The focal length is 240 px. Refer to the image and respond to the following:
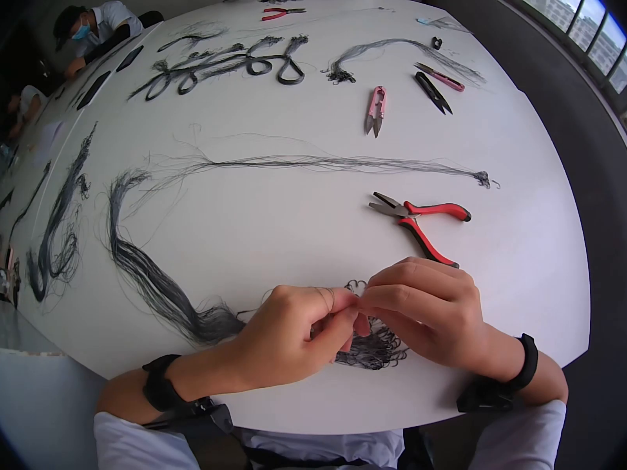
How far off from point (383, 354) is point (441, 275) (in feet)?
0.37

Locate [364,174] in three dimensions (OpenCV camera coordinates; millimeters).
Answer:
(58, -69, 264)

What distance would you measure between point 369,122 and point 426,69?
0.696 ft

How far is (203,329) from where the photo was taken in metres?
0.22

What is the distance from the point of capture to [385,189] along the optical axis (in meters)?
0.26

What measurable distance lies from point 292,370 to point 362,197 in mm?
185

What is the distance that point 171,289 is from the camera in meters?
0.23

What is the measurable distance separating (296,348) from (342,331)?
0.108 feet

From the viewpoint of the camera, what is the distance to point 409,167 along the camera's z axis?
10.52 inches

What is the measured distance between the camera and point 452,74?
331 millimetres

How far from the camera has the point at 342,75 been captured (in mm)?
319

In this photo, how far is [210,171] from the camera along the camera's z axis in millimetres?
273

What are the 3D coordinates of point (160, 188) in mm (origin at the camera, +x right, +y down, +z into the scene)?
(-204, -62, 269)

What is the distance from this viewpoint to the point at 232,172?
27.1 centimetres

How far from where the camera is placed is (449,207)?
23.8 cm

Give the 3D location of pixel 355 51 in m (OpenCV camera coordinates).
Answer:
(0.076, -0.343, 0.348)

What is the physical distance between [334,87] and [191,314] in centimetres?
35.6
